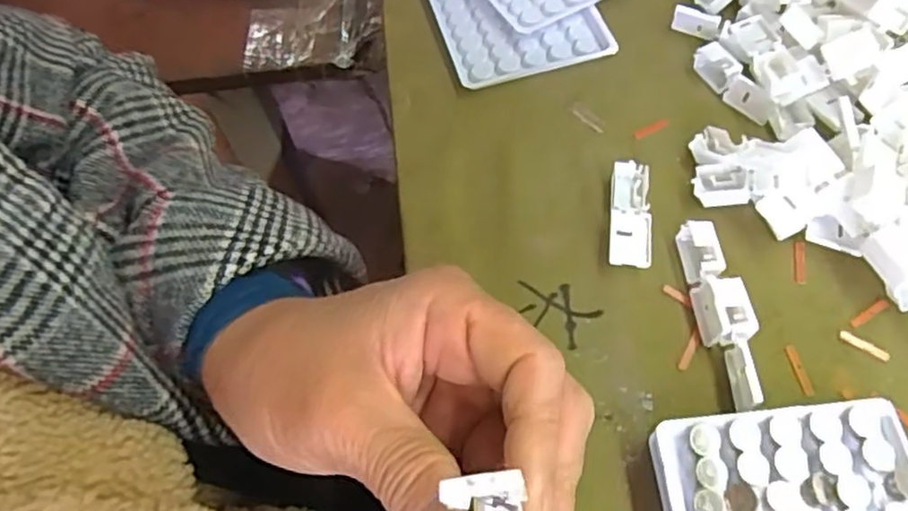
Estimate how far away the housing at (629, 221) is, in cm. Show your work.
Opposite edges: (630, 160), (629, 267)
Actual span ≈ 5.2 cm
Span in pixels = √((630 − 629)² + (267 − 160)²) = 107 px
Focal length ≈ 690 px
Depth = focal length × actual span ÷ span in pixels = 690 × 5.2 ÷ 107 = 33.5 cm
